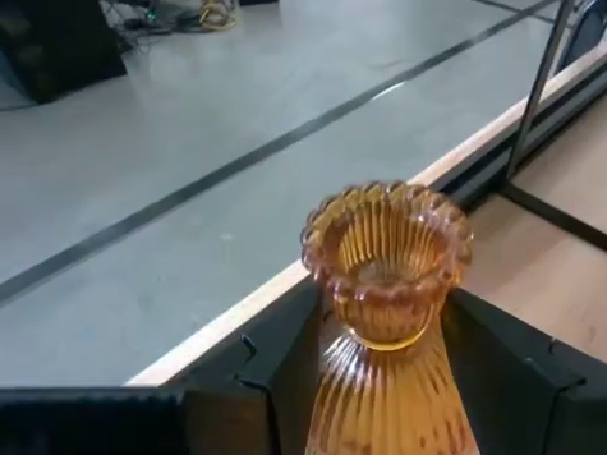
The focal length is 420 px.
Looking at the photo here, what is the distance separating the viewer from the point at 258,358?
0.223ft

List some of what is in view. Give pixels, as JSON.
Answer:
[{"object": "amber ribbed glass candle holder", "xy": [384, 318]}]

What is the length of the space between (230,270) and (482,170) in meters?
1.115

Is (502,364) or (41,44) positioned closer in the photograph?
(502,364)

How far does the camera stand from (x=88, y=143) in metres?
1.794

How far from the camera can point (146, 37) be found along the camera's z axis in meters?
2.497

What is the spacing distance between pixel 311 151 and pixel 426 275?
62.44 inches

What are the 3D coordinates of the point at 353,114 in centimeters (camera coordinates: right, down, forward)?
(22.3, -49.7, 181.1)

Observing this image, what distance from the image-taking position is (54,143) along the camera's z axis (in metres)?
1.809

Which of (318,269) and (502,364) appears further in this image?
(318,269)

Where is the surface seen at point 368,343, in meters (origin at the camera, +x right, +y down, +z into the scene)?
(0.018, 0.031, 0.110)

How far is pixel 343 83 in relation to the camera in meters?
2.004

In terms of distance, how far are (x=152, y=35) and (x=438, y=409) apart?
2.830 meters

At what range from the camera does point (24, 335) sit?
118.3 centimetres

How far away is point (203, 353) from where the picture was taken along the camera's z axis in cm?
16.6

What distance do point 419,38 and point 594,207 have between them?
7.869 ft

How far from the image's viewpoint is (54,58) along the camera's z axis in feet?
6.525

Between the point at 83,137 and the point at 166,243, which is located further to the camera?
the point at 83,137
